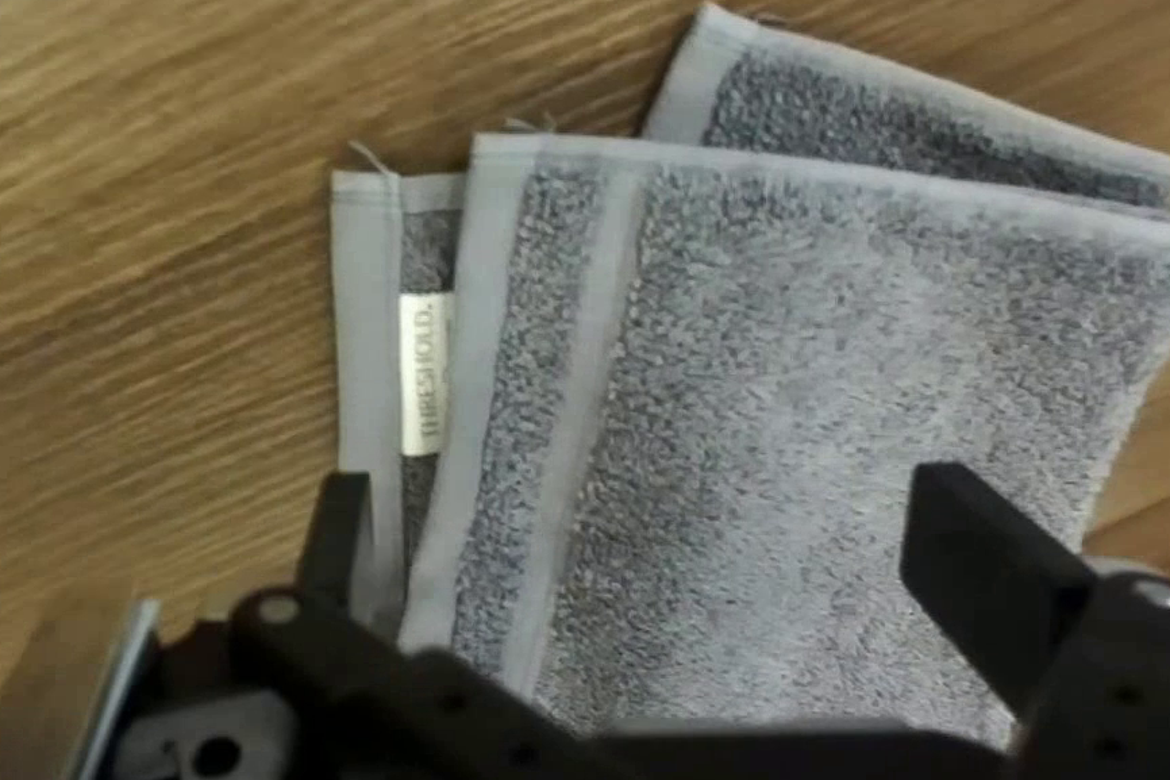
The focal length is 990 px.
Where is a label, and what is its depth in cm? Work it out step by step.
Position in the image: (426, 373)
Endpoints: (426, 292), (426, 457)
Size in the image = 457 − 292 = 165 px
Physical size ≈ 4.3 cm
Depth = focal length × physical size ÷ size in the image = 990 × 4.3 ÷ 165 = 25.8 cm
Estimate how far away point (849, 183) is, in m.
0.240
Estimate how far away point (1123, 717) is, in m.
0.087
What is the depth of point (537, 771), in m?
0.082
